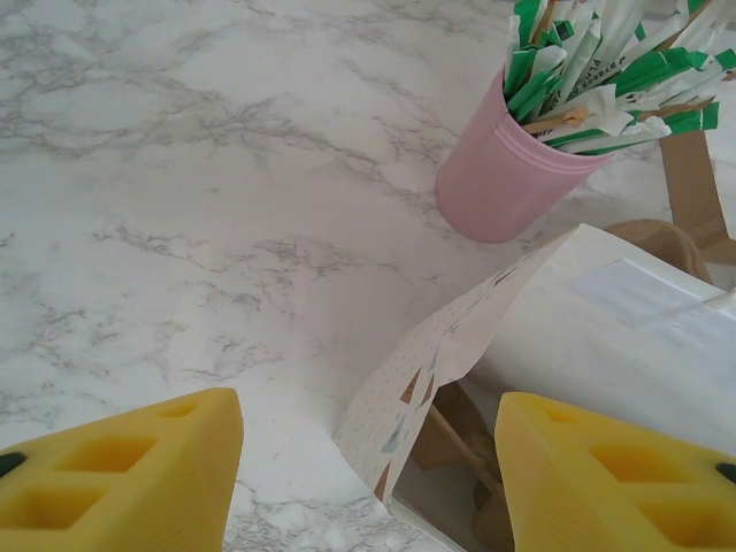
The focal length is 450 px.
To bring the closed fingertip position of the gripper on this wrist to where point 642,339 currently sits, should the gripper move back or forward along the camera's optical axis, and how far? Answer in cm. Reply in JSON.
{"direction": "forward", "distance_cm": 11.1}

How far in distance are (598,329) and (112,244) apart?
383mm

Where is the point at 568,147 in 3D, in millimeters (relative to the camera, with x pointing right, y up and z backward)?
(135, 85, -297)

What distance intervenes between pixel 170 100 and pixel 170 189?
0.319 feet

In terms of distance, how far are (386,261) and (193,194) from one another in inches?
7.50

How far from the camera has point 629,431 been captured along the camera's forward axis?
72 mm

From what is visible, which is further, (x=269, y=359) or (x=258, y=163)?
(x=258, y=163)

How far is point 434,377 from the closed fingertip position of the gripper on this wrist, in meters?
0.067

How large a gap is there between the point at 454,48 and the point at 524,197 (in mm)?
253

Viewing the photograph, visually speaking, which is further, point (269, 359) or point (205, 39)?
point (205, 39)

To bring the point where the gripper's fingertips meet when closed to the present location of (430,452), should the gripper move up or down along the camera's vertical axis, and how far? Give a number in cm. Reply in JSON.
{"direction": "down", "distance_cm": 10.3}

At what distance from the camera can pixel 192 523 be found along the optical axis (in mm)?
71

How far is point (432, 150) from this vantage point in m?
0.468

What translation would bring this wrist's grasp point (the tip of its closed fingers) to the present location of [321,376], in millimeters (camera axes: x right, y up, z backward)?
(-39, -57, -290)

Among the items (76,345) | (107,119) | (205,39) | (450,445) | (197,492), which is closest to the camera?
(197,492)

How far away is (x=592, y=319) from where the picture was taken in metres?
0.213

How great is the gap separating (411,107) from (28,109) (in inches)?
14.62

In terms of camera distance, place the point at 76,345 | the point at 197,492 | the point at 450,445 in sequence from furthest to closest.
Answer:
the point at 76,345, the point at 450,445, the point at 197,492

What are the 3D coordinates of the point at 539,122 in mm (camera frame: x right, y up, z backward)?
(110, 96, -281)

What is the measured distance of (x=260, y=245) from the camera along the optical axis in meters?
0.411

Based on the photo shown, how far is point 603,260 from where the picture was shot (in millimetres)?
162

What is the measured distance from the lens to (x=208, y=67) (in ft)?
1.501

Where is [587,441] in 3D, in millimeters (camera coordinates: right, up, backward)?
(35, -26, -70)

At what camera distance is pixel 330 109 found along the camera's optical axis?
1.521 feet

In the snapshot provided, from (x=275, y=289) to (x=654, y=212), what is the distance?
0.415 m

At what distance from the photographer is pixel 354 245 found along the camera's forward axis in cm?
42.4
